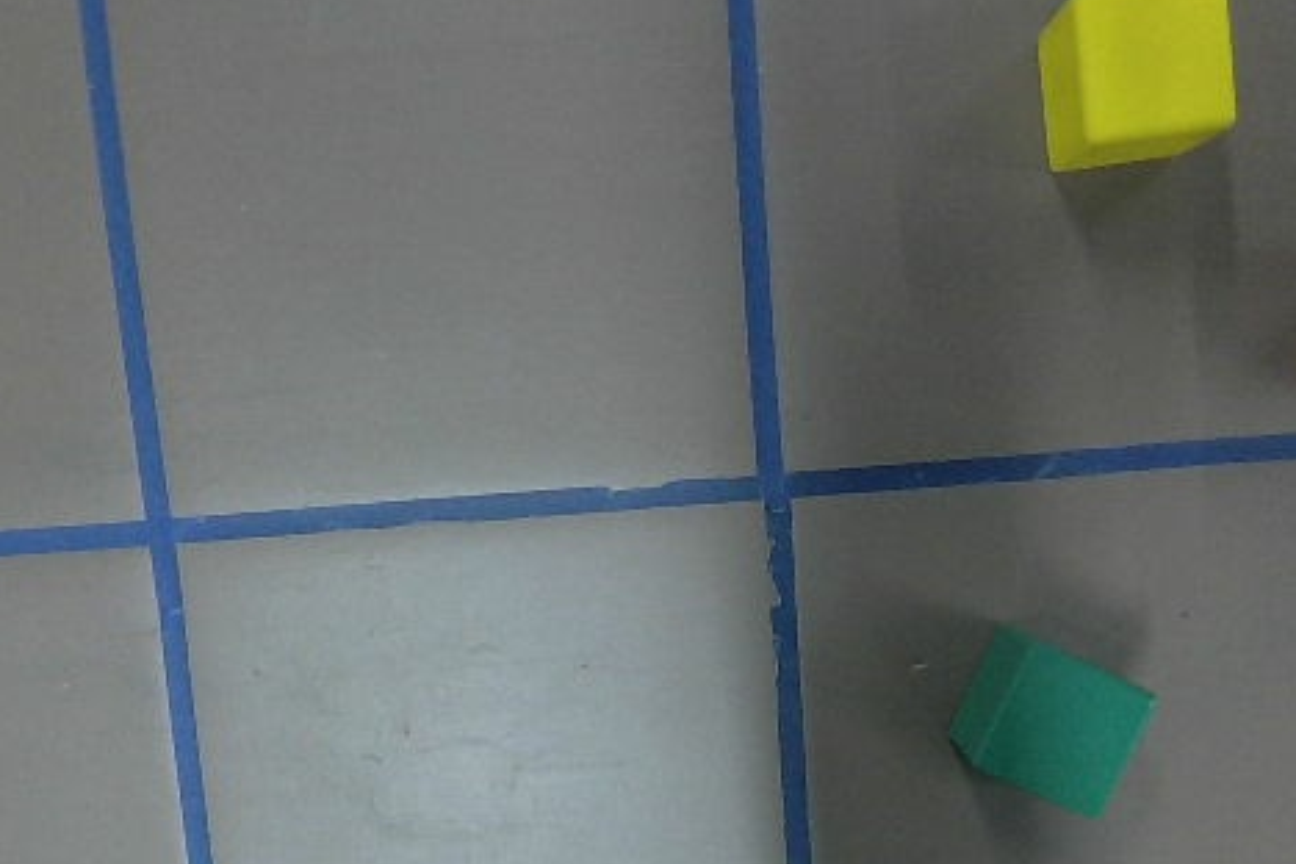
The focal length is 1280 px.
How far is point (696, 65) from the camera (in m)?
0.474
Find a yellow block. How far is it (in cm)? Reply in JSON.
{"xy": [1134, 56], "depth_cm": 42.2}
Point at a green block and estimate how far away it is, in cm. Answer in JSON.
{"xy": [1048, 724], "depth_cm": 45.0}
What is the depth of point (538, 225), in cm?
48.3
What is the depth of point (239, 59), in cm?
47.9
